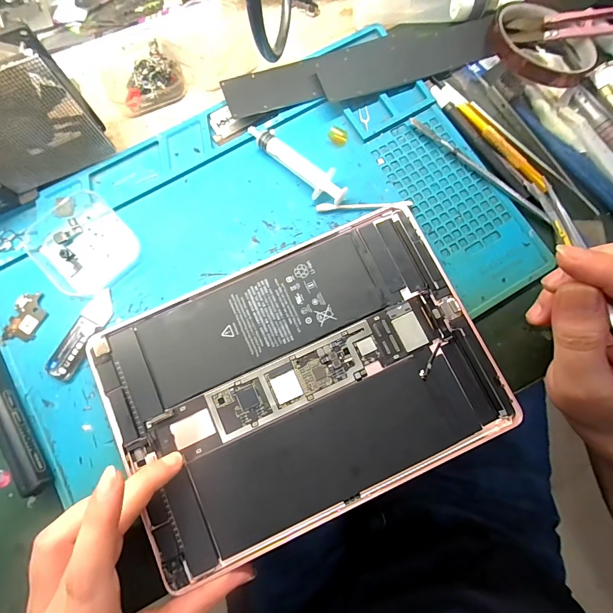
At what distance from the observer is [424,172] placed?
0.261 metres

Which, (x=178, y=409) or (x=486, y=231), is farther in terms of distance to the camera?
(x=486, y=231)

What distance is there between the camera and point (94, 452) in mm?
225

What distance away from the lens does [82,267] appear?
0.805 feet

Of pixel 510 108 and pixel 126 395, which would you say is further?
pixel 510 108

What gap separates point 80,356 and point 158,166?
0.505 ft

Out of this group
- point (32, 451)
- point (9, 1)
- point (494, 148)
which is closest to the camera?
point (32, 451)

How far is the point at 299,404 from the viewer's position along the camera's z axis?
0.226 metres

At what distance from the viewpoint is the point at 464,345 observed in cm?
22.9

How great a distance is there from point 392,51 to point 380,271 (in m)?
0.182

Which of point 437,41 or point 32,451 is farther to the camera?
point 437,41

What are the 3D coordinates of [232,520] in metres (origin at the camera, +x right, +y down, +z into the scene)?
(-0.048, 0.138, 0.214)

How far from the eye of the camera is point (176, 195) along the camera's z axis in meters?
0.259

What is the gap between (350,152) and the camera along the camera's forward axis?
264 mm

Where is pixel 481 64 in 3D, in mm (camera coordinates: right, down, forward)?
(145, -200, 275)

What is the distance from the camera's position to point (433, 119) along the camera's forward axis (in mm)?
270

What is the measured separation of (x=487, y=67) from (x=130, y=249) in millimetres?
321

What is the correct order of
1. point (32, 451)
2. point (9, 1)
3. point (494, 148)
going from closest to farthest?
point (32, 451)
point (494, 148)
point (9, 1)

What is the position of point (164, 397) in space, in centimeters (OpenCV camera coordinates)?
(-9.7, 6.2, 22.8)

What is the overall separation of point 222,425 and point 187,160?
20.2 cm

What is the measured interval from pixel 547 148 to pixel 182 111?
29.7 centimetres

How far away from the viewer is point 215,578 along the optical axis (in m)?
0.204

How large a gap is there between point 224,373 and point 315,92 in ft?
0.747
